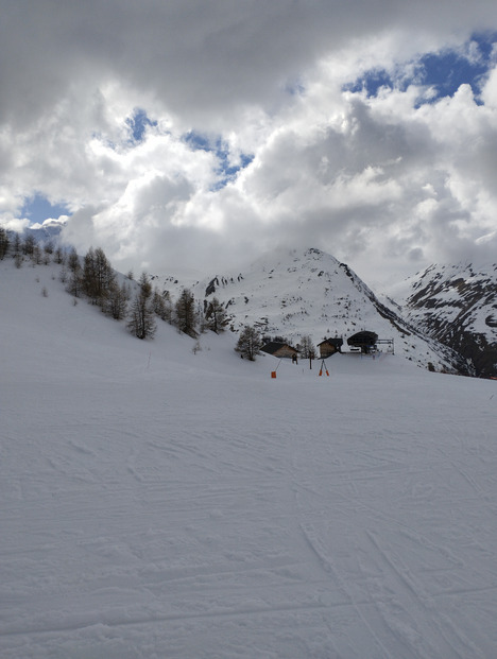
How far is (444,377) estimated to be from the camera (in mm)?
34344

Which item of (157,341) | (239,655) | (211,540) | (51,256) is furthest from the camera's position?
(51,256)

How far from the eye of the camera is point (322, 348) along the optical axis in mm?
71188

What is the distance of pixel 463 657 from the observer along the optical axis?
3.30 meters

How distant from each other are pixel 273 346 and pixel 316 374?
31.3 m

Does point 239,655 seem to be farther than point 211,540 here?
No

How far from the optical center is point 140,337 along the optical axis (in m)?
38.5

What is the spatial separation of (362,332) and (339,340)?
5.84 metres

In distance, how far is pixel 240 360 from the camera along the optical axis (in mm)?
44156

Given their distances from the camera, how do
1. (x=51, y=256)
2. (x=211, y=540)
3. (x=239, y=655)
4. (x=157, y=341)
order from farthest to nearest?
(x=51, y=256), (x=157, y=341), (x=211, y=540), (x=239, y=655)

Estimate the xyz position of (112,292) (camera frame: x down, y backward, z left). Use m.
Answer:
(-5.29, -43.97, 19.41)

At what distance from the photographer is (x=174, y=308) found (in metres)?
50.4

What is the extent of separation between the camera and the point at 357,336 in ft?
186

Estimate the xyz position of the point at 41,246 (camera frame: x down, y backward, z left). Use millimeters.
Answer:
(-14625, -54594, 36469)

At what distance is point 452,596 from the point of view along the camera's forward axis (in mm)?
3924

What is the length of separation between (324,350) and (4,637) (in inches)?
2785

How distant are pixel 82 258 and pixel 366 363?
51.2 metres

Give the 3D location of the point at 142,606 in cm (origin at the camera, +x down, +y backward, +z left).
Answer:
(332, -370, 127)

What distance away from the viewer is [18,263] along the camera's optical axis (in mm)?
44594

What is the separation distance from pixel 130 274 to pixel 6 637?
201 ft

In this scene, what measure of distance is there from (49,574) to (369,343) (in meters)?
57.3

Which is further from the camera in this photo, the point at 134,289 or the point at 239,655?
the point at 134,289
